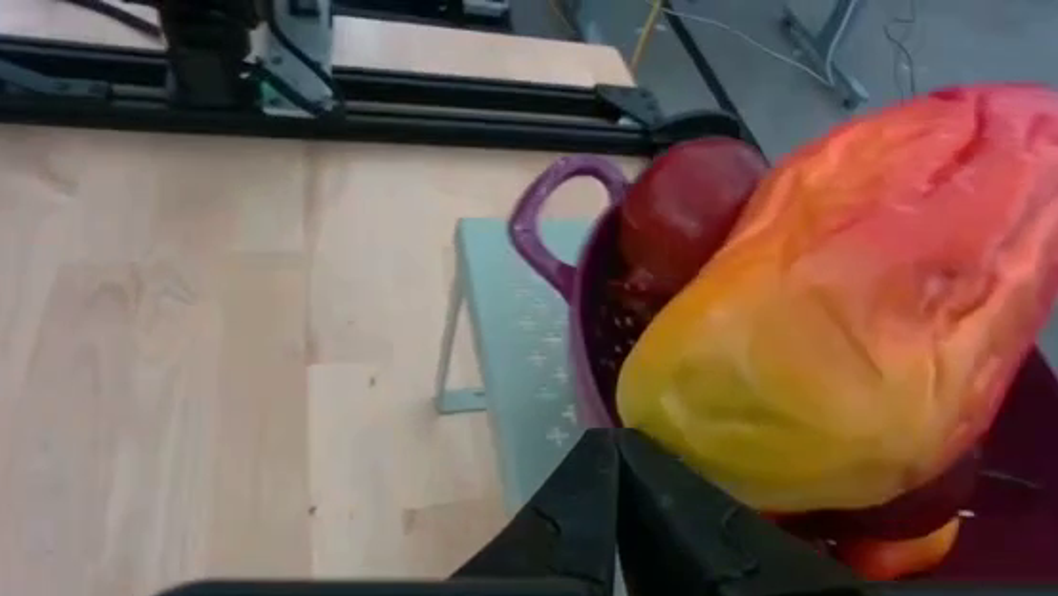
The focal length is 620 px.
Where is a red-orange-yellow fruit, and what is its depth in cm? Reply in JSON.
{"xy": [873, 304], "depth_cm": 10.2}
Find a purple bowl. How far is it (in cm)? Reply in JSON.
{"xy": [592, 287], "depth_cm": 16.3}
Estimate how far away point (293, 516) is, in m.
0.321
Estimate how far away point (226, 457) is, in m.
0.330
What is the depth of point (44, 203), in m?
0.393
